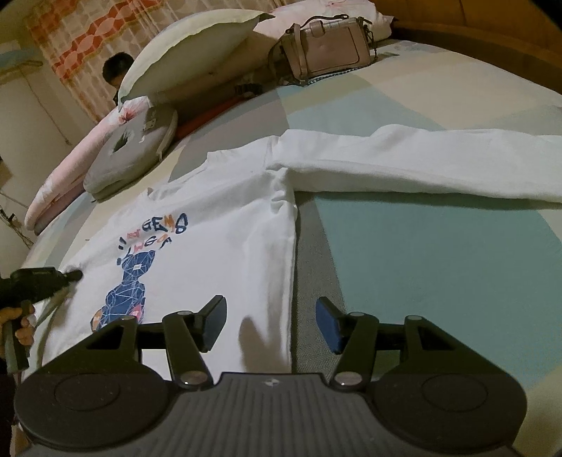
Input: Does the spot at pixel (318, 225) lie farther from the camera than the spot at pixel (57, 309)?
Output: No
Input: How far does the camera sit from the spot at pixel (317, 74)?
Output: Depth: 21.0 inches.
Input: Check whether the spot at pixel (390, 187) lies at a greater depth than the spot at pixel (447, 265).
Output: Yes
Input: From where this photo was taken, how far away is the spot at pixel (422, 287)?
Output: It's about 5.7 inches away.
